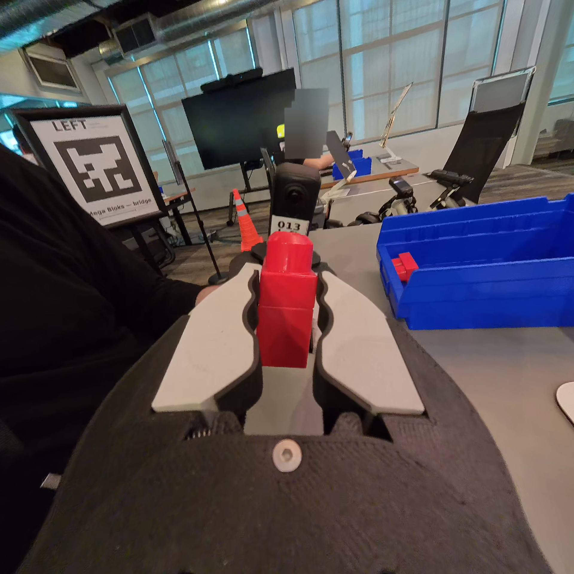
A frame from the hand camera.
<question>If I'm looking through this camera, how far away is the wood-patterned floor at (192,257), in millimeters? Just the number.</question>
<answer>3125</answer>
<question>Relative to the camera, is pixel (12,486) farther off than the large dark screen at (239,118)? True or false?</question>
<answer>false</answer>
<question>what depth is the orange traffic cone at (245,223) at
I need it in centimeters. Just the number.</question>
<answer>285.7</answer>
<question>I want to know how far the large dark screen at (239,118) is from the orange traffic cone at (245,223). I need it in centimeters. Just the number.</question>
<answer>183.7</answer>
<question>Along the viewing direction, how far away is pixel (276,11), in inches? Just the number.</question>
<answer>143.4</answer>
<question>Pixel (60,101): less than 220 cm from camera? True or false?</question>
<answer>false</answer>
